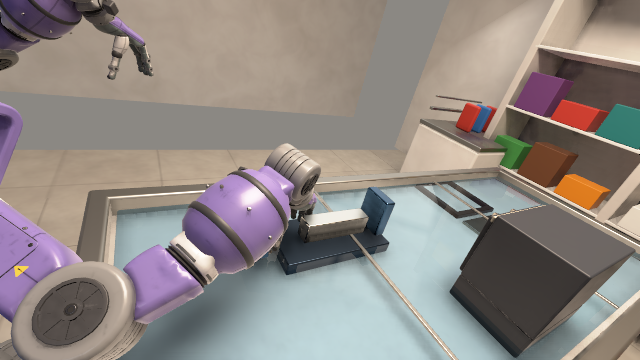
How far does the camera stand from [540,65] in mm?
2161

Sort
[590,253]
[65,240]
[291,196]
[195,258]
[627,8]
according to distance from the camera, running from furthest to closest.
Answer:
[627,8] → [65,240] → [590,253] → [291,196] → [195,258]

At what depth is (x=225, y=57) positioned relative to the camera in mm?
3582

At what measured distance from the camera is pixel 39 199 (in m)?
1.700

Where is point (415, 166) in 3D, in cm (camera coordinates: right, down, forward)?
(84.4, -11.9, 255.3)

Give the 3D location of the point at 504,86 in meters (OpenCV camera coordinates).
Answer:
(1.802, -0.913, 2.821)

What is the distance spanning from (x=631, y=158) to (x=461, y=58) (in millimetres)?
1782

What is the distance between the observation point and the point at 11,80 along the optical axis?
110.21 inches

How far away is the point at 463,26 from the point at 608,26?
132.5 centimetres

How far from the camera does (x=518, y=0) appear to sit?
2.678 metres

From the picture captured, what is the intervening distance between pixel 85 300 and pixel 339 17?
4438 millimetres

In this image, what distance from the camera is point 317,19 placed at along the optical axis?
387.0cm

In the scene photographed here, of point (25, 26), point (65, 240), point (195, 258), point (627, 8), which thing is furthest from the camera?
point (627, 8)

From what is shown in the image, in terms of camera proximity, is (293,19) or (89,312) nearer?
(89,312)

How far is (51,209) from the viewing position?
1.655 meters

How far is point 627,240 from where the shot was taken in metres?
1.028

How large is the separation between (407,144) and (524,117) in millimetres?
1552

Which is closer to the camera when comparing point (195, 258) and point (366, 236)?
point (195, 258)

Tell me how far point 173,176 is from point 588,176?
316.3cm

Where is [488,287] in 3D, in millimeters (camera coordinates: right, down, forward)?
(337, 215, 577)

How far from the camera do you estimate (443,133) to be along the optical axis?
229.7 cm

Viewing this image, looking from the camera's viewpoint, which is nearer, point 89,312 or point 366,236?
point 89,312

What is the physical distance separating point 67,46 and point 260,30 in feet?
6.519
